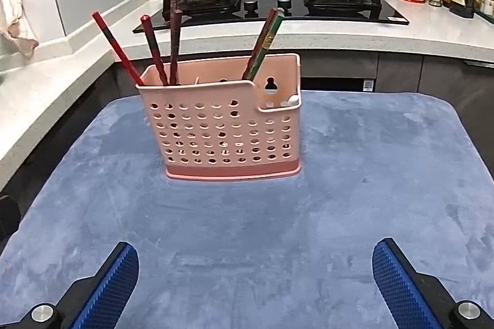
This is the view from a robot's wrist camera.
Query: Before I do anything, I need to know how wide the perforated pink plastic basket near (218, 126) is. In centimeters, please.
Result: 18.0
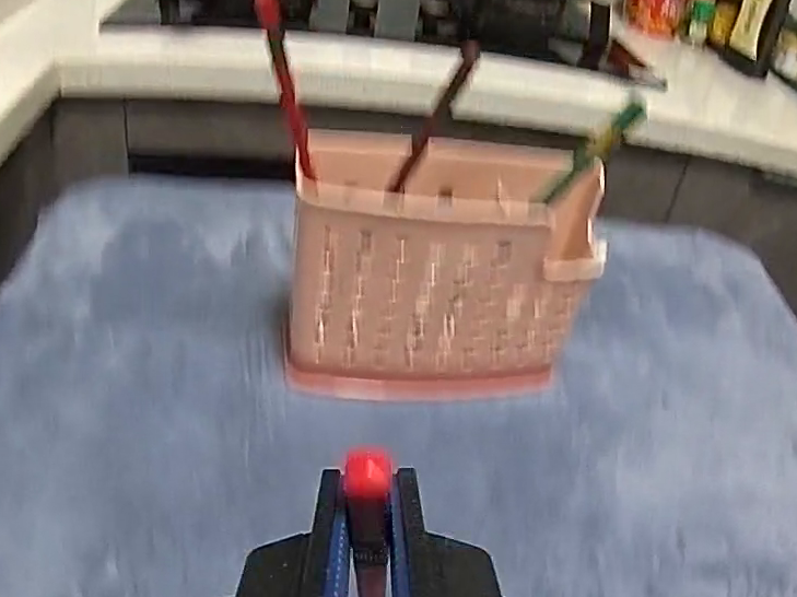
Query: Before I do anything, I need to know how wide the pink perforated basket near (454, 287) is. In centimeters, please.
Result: 17.9
